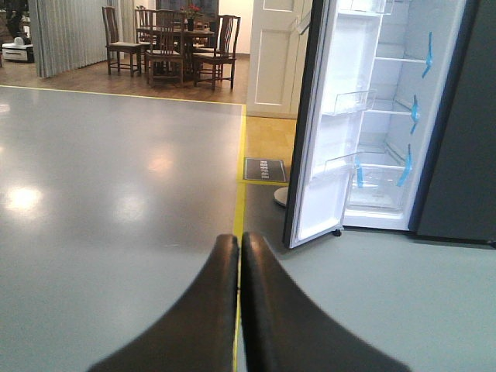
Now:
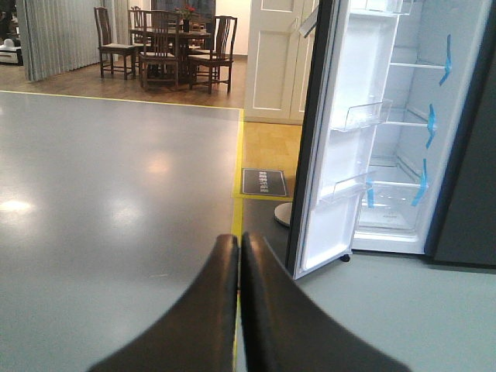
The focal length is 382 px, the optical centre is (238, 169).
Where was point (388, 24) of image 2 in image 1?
[373, 23]
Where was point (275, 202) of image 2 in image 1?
[275, 187]
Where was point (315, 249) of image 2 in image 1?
[309, 222]
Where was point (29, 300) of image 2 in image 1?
[58, 263]
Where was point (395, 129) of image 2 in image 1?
[385, 120]
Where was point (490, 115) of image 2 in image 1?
[465, 103]
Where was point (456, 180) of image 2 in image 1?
[435, 162]
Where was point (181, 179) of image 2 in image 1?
[188, 166]
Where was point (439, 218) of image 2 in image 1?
[421, 197]
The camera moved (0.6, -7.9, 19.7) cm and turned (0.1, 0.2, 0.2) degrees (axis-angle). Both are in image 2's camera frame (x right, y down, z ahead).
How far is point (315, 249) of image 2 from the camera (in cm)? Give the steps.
In image 1: (309, 222)
Lens distortion: small
With the camera's turn undone = (309, 222) rotated by (-0.1, -0.2, -0.2) degrees = (308, 222)
Parallax in y = 222 - 249 = -27 px
Pixels from centre = 222 - 169 = 53 px
Depth = (focal length * move down - pixels from centre * move ahead) / parallax = (382 * (-7.9) - 53 * 19.7) / (-27) = (-3017.8 - 1044.1) / (-27) = -4061.9 / (-27) = 150.4 cm
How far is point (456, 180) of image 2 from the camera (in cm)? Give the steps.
In image 1: (435, 162)
Lens distortion: small
With the camera's turn undone = (435, 162) rotated by (-0.1, -0.2, -0.2) degrees = (433, 162)
Parallax in x = 433 - 456 = -23 px
Pixels from centre = 433 - 238 = 195 px
Depth = (focal length * move right - pixels from centre * move ahead) / parallax = (382 * 0.6 - 195 * 19.7) / (-23) = (229.2 - 3841.5) / (-23) = -3612.3 / (-23) = 157.1 cm
